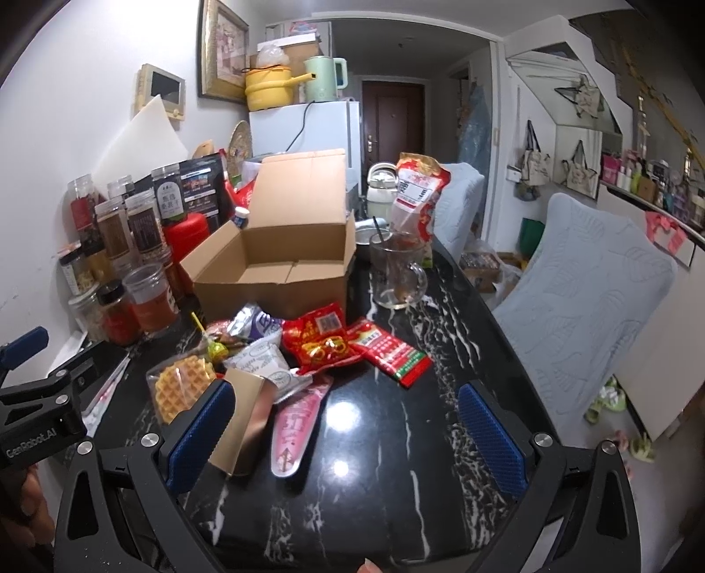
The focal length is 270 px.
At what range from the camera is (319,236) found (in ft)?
1.860

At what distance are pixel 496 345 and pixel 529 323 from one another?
364 millimetres

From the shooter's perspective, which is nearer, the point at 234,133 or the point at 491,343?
the point at 491,343

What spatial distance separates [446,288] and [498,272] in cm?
145.4

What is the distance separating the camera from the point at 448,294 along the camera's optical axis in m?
0.481

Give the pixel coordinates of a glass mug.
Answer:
(397,276)

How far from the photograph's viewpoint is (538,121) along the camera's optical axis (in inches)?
54.66

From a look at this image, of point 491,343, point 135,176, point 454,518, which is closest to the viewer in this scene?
point 454,518

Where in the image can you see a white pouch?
(265, 364)

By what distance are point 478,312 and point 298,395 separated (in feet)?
1.066

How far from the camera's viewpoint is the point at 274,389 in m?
0.256

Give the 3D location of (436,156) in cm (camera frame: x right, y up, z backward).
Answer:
(121.9, 196.2, -317.0)

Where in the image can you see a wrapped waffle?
(181,390)

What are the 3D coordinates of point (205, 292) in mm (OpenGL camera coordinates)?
(-216, 14, -374)

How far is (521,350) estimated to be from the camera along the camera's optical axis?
608 millimetres

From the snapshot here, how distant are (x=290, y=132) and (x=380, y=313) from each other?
1.030 metres

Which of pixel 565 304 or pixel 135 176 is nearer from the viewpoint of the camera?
pixel 135 176

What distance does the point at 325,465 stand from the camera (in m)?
0.230

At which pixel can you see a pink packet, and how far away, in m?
[295, 430], 0.240 m

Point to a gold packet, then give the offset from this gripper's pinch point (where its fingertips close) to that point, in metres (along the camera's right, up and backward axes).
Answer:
(247, 423), offset (-0.090, -0.073, -0.085)

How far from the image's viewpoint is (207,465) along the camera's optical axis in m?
0.218

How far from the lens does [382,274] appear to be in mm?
409
